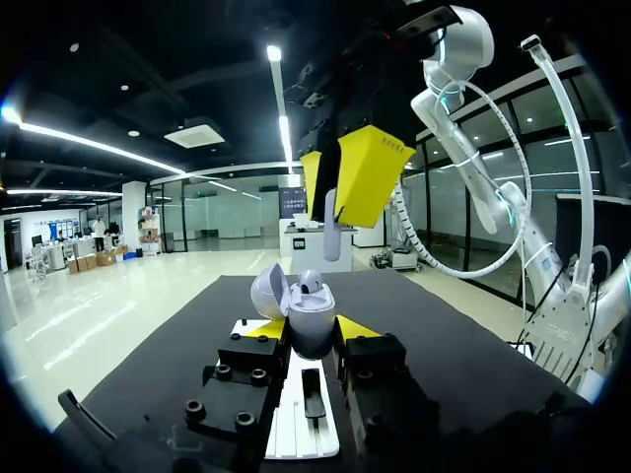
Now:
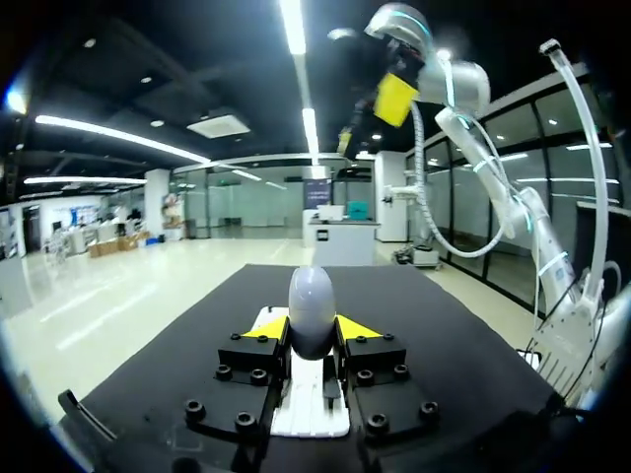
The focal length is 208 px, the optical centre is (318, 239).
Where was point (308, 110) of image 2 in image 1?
[283, 118]
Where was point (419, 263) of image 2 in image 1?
[398, 266]
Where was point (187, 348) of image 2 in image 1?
[161, 364]
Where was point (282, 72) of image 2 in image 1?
[257, 80]
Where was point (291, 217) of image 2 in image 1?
[267, 227]
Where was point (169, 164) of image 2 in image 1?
[145, 175]
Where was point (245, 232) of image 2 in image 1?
[221, 243]
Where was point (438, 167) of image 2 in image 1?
[413, 170]
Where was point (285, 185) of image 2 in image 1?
[260, 195]
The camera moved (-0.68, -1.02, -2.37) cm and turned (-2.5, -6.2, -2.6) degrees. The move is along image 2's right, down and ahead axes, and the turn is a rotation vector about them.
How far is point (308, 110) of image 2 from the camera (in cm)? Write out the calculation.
Match in image 1: (283, 118)
Lens distortion: too large to triangulate
Estimated depth ≈ 269.9 cm
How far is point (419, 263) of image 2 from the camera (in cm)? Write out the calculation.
Match in image 1: (398, 266)
Lens distortion: too large to triangulate
Estimated depth ≈ 292.5 cm
